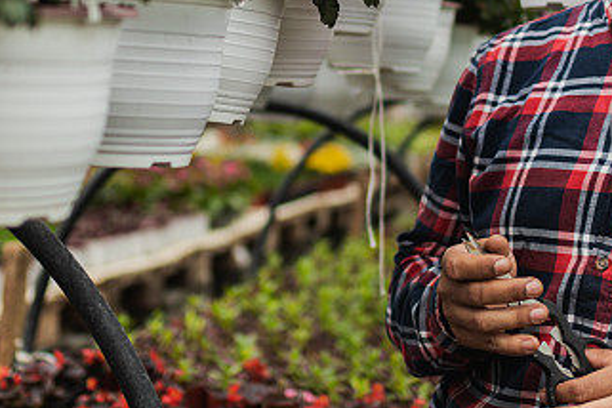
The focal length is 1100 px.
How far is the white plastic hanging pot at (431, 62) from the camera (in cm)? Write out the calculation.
Endpoints: (458, 6), (391, 96)
Actual size ≈ 21.1 cm
Size in pixels = √((458 - 391)² + (96 - 6)²) = 112 px
Distance from the camera = focal length × actual size / size in pixels = 1100 × 21.1 / 112 = 207.2 cm
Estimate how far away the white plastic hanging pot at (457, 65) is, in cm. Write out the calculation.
Endpoints: (475, 29), (430, 105)
Actual size ≈ 20.3 cm
Size in pixels = √((475 - 430)² + (105 - 29)²) = 88 px
Distance from the camera = focal length × actual size / size in pixels = 1100 × 20.3 / 88 = 253.8 cm
